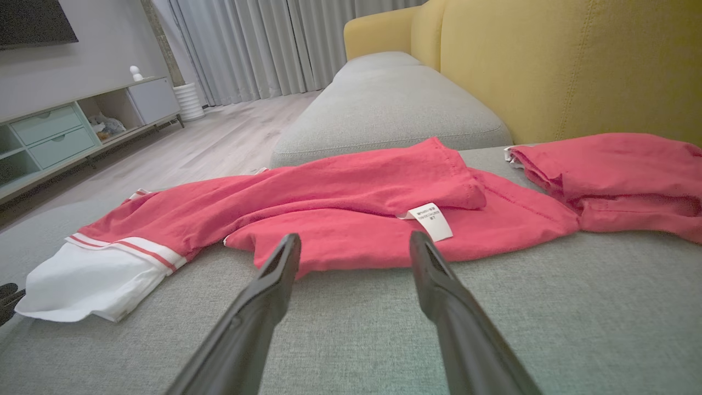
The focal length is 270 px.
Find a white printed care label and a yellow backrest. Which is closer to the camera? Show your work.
White printed care label: at (428, 214), depth ≈ 21.2 cm
Yellow backrest: at (581, 67), depth ≈ 41.9 cm
Depths: 21.2 < 41.9
Closer: white printed care label
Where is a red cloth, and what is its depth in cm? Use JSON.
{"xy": [622, 176], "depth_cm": 19.8}
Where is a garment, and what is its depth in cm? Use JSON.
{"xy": [332, 199], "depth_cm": 23.7}
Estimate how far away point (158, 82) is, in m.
2.430
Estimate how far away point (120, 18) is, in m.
2.401
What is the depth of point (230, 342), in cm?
6.4
